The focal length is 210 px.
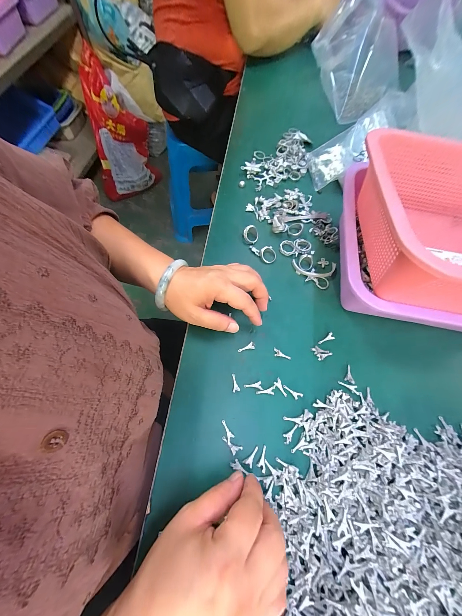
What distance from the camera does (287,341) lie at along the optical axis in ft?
0.916

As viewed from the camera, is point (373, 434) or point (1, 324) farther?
point (373, 434)

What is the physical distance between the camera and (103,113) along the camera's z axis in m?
1.104

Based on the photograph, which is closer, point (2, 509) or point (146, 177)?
point (2, 509)

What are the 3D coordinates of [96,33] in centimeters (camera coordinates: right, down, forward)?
(-55.6, -113.7, 88.9)

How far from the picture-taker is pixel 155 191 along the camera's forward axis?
4.326 ft

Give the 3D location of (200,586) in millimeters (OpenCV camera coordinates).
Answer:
(-19, 171, 132)

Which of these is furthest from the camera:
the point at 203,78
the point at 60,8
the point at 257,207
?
the point at 60,8

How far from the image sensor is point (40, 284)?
139 millimetres

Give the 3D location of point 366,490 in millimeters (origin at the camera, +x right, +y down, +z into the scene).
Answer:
(133, 179, 211)

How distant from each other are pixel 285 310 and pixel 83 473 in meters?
0.254

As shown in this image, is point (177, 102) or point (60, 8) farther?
point (60, 8)

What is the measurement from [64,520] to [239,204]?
39.9cm

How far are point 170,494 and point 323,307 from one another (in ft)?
0.919

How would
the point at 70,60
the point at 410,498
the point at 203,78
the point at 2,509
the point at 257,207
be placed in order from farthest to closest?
the point at 70,60 > the point at 203,78 > the point at 257,207 > the point at 410,498 > the point at 2,509

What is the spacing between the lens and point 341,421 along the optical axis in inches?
9.41

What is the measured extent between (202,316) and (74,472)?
0.158 metres

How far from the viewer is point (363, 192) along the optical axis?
11.44 inches

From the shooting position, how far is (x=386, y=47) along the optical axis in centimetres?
46.6

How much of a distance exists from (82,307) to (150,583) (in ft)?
0.622

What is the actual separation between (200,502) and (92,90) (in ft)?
5.220

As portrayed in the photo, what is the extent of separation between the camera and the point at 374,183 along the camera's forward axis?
0.280m

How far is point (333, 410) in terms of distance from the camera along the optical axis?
0.800 feet
